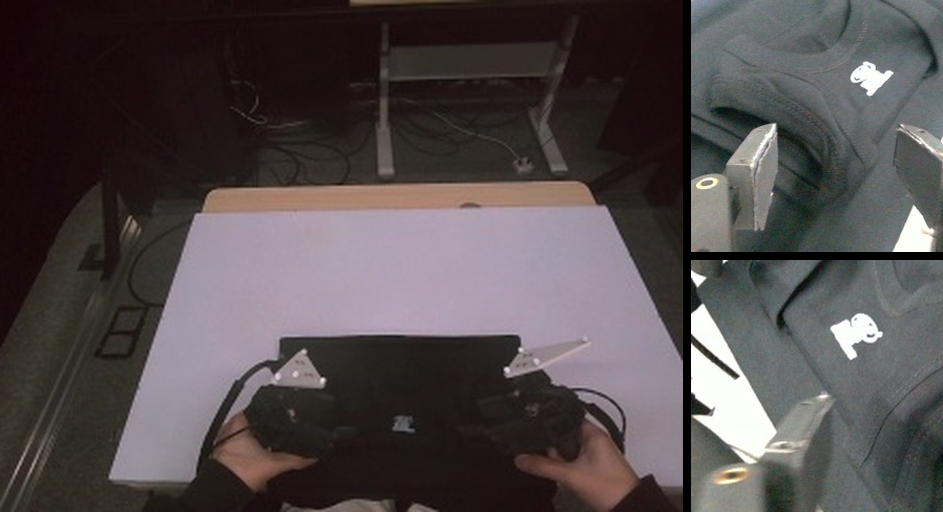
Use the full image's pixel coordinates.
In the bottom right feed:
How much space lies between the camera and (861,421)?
5.80 inches

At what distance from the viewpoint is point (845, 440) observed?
162 millimetres

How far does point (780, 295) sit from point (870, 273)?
5.8 cm

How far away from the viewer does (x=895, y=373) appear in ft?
0.457

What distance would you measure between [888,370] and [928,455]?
45 millimetres

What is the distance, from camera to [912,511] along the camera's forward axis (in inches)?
4.62

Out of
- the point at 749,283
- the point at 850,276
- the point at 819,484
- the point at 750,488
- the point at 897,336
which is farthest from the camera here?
the point at 749,283

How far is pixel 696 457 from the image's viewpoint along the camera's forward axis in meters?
0.254

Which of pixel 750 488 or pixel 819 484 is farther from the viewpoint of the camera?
pixel 819 484

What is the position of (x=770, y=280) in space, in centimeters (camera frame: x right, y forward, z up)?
(-2.8, 20.6, 6.7)

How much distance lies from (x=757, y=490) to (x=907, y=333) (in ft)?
0.352

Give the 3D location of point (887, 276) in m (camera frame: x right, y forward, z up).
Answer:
(0.042, 0.179, 0.066)

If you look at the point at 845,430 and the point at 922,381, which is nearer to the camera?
the point at 922,381

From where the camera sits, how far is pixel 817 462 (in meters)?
0.084

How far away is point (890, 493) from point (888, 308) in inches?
4.00

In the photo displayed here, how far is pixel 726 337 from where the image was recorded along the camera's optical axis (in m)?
0.258

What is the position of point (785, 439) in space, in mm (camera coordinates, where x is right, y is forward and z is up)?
(-7, 80, -13)

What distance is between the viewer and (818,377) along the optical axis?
0.626 feet

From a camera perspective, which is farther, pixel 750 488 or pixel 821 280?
pixel 821 280

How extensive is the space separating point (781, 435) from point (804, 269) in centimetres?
13.7

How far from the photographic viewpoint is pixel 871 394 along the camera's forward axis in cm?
15.0

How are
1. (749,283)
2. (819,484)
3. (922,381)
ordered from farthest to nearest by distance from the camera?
(749,283) > (922,381) > (819,484)

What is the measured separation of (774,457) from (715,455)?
0.188m
